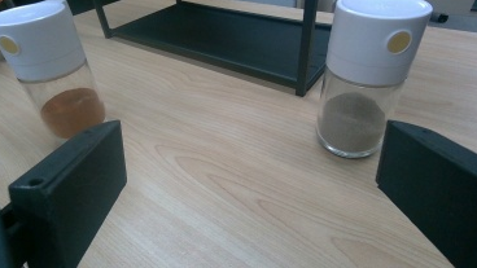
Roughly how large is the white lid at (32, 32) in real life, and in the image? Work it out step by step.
True span ≈ 6.2 cm
Endpoints: (24, 6), (47, 78)
Apparent span = √((47 − 24)² + (78 − 6)²) = 76 px
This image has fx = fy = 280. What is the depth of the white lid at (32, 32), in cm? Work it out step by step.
Depth = focal length × true span ÷ apparent span = 280 × 6.2 ÷ 76 = 22.8 cm
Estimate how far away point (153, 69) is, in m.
0.413
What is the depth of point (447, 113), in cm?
29.4
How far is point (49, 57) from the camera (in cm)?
23.1
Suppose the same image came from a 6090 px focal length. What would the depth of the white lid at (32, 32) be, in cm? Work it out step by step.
Depth = focal length × true span ÷ apparent span = 6090 × 6.2 ÷ 76 = 496.8 cm
